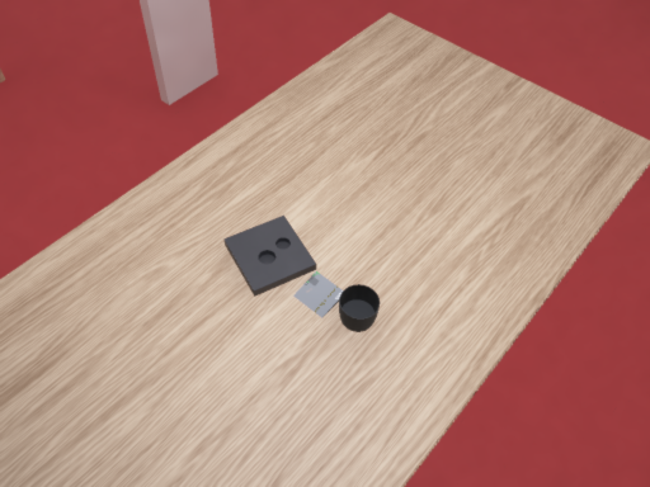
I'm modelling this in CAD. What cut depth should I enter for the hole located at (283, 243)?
~12 mm.
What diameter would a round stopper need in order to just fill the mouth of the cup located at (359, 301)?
~69 mm.
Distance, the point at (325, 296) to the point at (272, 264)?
~118 mm.
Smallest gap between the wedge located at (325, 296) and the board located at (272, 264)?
~10 mm.
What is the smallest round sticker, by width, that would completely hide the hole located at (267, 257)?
~34 mm.
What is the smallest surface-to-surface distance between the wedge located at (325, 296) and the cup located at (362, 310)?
~14 mm.
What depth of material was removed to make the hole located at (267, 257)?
~14 mm.
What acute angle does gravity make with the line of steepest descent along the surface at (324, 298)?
~79°.
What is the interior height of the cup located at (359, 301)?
~45 mm.
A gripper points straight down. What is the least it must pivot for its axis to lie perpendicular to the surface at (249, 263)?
~0°.
